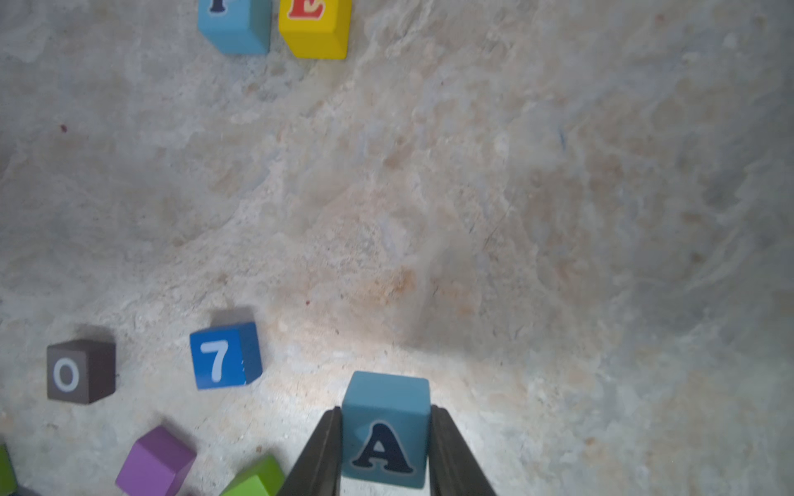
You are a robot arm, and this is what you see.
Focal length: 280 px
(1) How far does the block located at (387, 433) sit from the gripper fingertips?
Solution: Something like 0.012 metres.
